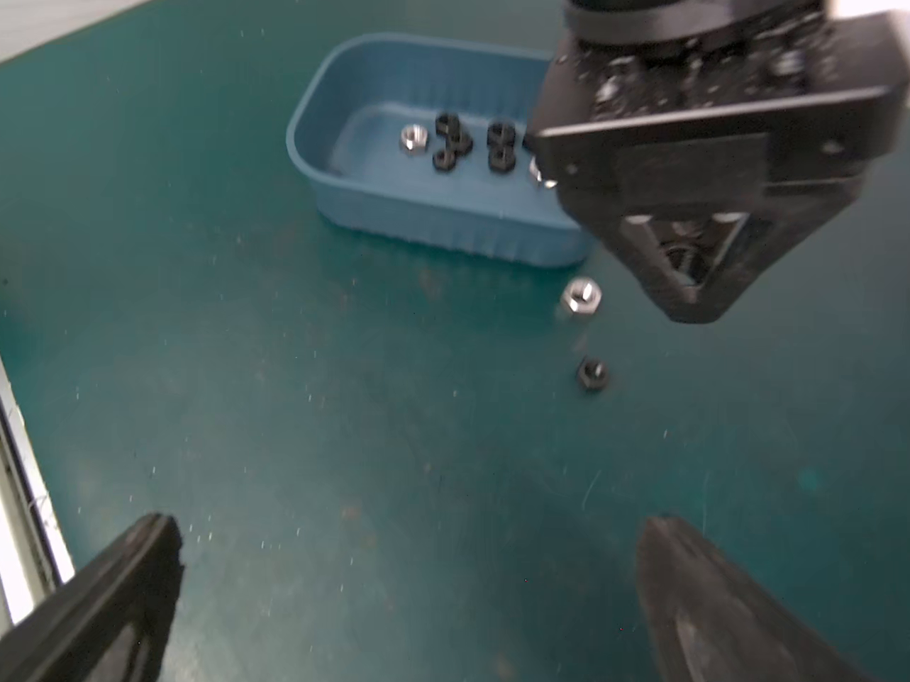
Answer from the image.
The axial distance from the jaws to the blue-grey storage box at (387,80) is 399 mm.
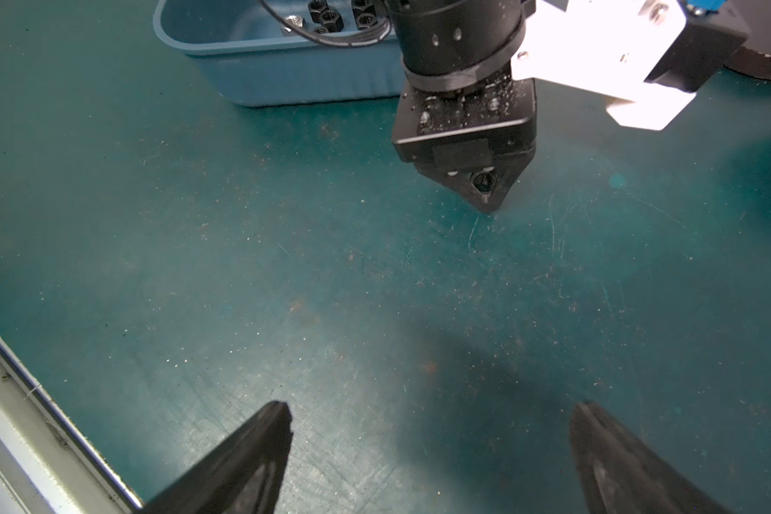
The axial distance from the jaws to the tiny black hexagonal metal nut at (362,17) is 314 mm.
